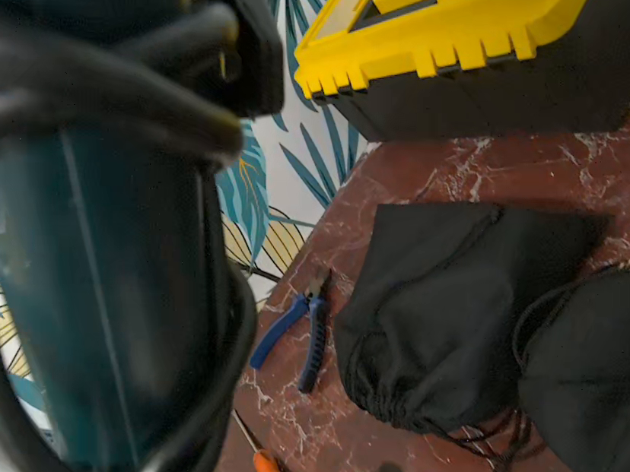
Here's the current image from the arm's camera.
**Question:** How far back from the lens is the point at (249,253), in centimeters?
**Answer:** About 79.6 cm.

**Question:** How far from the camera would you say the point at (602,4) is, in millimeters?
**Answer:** About 477 mm.

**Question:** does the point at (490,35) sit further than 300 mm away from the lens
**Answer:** Yep.

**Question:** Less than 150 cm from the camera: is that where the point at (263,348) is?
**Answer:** Yep.

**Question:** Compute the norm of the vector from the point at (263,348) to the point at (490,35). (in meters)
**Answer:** About 0.421 m.

